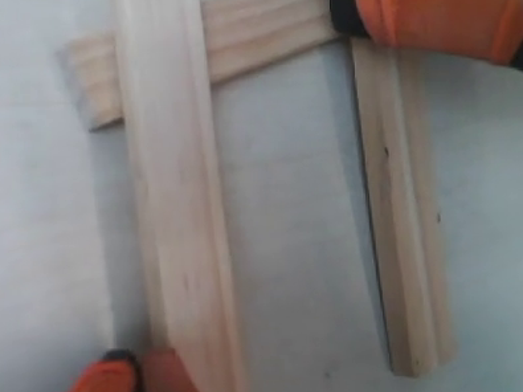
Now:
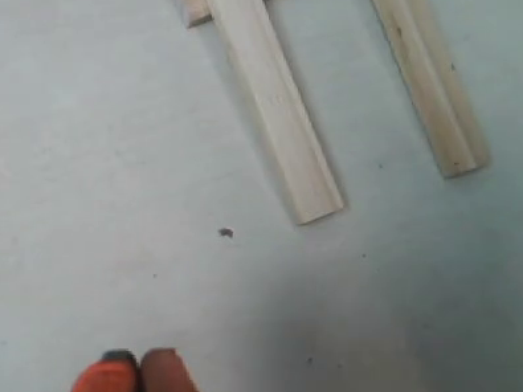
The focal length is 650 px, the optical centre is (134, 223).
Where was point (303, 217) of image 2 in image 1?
out of view
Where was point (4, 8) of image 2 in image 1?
out of view
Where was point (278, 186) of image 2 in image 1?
out of view
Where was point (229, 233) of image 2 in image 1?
out of view
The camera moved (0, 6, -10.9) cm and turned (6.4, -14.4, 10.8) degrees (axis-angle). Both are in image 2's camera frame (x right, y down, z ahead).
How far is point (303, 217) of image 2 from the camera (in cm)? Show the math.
Match in image 1: out of view, so can't triangulate
Depth ≈ 23.3 cm
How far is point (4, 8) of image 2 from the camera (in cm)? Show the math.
Match in image 1: out of view, so can't triangulate
Depth ≈ 22.8 cm
